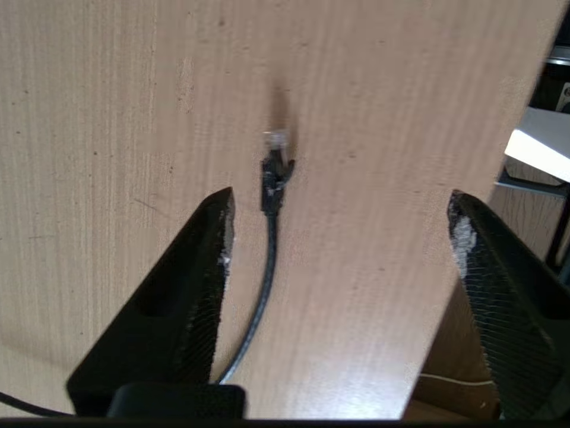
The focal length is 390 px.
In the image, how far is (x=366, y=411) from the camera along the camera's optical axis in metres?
0.24

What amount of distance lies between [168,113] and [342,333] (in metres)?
0.16

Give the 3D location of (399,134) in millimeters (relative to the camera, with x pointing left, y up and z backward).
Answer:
(-55, 38, -182)

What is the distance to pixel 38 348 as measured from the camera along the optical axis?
0.32 m

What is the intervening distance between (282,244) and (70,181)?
14.8 cm

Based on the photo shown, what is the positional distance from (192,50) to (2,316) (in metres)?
0.28

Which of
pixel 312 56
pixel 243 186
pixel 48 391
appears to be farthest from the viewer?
pixel 48 391

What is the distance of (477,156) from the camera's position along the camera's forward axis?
0.17 meters

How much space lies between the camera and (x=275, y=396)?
260 millimetres

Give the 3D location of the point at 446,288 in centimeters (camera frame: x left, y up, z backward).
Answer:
(-8.5, -3.9, -19.6)

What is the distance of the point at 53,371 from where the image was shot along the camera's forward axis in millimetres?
329

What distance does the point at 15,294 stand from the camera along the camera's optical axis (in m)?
0.31

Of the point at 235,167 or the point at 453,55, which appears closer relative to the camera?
the point at 453,55

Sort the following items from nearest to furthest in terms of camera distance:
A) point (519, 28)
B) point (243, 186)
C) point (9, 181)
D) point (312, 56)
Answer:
1. point (519, 28)
2. point (312, 56)
3. point (243, 186)
4. point (9, 181)

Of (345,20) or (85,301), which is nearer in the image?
(345,20)

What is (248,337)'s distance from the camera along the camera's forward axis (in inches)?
9.47

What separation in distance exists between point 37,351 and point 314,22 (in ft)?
1.09

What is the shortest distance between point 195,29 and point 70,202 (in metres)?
0.14

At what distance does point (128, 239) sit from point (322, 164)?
0.14 m

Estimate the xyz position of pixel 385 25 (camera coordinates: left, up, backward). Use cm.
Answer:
(-4.5, 8.4, -17.1)

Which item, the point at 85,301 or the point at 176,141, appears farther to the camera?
the point at 85,301

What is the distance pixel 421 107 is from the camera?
175mm

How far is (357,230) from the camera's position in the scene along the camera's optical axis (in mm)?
200
